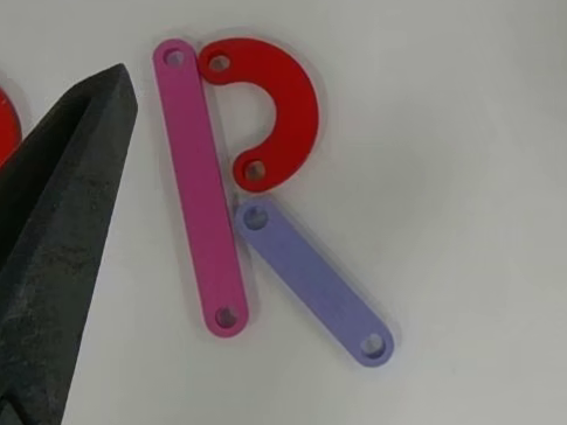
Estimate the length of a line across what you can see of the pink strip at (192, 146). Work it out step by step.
True size ≈ 13.0 cm
Endpoints: (171, 39), (230, 335)
Apparent size = √((230 - 171)² + (335 - 39)²) = 302 px
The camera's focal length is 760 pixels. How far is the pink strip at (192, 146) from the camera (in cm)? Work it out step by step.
Distance = focal length · true size / apparent size = 760 · 13.0 / 302 = 32.7 cm
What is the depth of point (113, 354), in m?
0.307
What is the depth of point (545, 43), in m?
0.354
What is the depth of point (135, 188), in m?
0.323
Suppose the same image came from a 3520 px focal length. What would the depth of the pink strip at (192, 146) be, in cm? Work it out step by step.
Distance = focal length · true size / apparent size = 3520 · 13.0 / 302 = 151.5 cm
